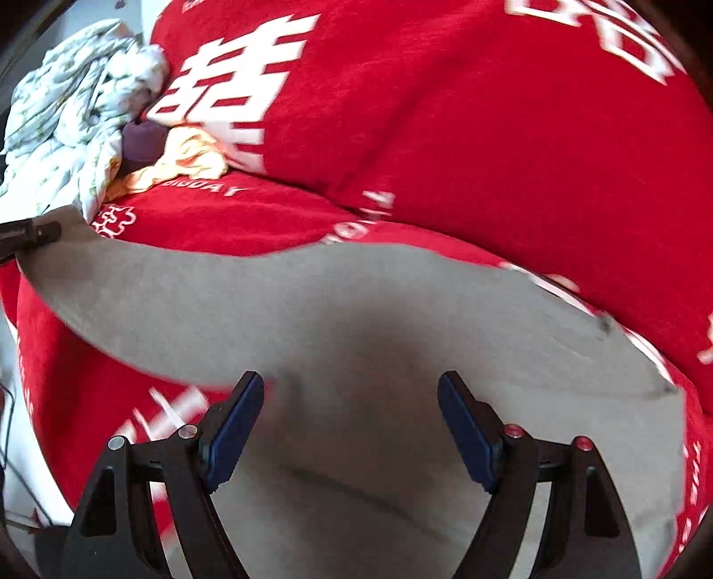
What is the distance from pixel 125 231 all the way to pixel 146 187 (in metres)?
0.167

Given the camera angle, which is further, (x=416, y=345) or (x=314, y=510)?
(x=416, y=345)

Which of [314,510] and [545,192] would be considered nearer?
[314,510]

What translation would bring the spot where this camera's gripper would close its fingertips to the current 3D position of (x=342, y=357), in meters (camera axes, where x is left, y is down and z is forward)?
(0.006, -0.001, 0.048)

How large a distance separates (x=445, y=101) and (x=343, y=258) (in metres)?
0.200

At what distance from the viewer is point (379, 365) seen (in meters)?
0.176

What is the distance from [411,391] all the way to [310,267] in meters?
0.135

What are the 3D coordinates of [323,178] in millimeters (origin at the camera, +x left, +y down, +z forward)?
(35, -170, 344)

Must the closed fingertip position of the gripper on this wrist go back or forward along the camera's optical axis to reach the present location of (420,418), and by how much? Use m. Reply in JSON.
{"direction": "forward", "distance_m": 0.021}

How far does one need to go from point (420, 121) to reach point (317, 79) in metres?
0.148

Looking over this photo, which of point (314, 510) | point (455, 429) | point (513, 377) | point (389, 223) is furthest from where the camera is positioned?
point (389, 223)

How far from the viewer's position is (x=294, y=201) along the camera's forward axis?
14.22 inches

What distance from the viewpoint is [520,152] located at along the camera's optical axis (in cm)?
19.9

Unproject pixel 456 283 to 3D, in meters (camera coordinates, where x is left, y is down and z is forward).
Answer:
(-0.097, -0.018, 0.236)

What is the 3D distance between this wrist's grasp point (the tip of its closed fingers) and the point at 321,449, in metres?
0.048

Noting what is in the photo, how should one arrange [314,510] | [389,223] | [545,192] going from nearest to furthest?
1. [314,510]
2. [545,192]
3. [389,223]

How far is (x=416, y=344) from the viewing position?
18.9 cm

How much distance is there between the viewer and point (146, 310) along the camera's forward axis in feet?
0.669

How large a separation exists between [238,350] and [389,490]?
13.2cm

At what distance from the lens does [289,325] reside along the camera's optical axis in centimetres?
19.2

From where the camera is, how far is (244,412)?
9.3 cm

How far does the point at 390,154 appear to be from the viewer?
282 mm

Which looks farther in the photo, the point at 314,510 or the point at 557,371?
the point at 557,371

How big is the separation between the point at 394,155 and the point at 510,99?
0.150m

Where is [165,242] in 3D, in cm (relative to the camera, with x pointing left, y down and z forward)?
(22.0, -7.4, 26.9)

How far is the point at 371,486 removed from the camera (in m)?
0.124

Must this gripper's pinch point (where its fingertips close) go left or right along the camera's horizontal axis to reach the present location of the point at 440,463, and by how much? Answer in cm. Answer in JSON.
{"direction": "right", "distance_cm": 5.1}
